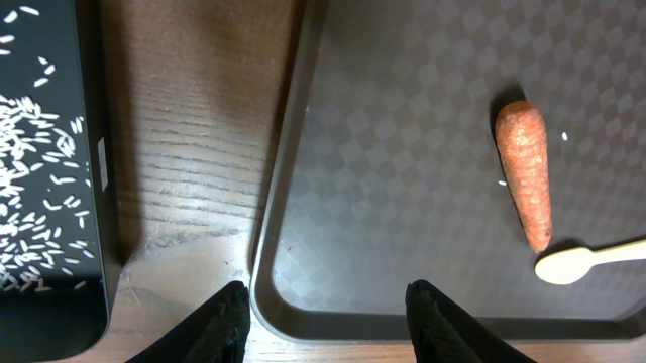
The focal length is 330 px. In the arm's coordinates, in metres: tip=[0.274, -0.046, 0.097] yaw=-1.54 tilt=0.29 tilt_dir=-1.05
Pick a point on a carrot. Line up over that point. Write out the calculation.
Carrot: at (521, 136)
Going straight down, the gripper lands at: (279, 186)
Gap right in the picture ≈ 0.139 m
Gap up in the picture ≈ 0.029 m
Picture right, in the arm's axes = (cos(yaw), sin(yaw)) = (cos(-1.54), sin(-1.54)) = (0.031, -1.000)
Picture up, in the arm's axes = (-sin(yaw), cos(yaw)) = (1.000, 0.031)
Move = gap right · picture right + gap up · picture up = 0.139 · (0.031, -1.000) + 0.029 · (1.000, 0.031) = (0.033, -0.138) m
Target = tip + move = (0.274, -0.046) + (0.033, -0.138) = (0.307, -0.184) m
Length of the move = √(0.033² + (-0.138)²) = 0.142 m
Lined up before the move (within 0.02 m)? 0.142 ≥ 0.02, so no
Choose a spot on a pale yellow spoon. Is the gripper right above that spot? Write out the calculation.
Pale yellow spoon: at (561, 268)
Going straight down, the gripper lands at: (279, 186)
Gap right in the picture ≈ 0.228 m
Gap up in the picture ≈ -0.088 m
Picture right, in the arm's axes = (cos(yaw), sin(yaw)) = (cos(-1.54), sin(-1.54)) = (0.031, -1.000)
Picture up, in the arm's axes = (-sin(yaw), cos(yaw)) = (1.000, 0.031)
Move = gap right · picture right + gap up · picture up = 0.228 · (0.031, -1.000) + (-0.088) · (1.000, 0.031) = (-0.081, -0.231) m
Target = tip + move = (0.274, -0.046) + (-0.081, -0.231) = (0.193, -0.277) m
Length of the move = √((-0.081)² + (-0.231)²) = 0.245 m
Lined up (within 0.02 m)? 0.245 ≥ 0.02, so no
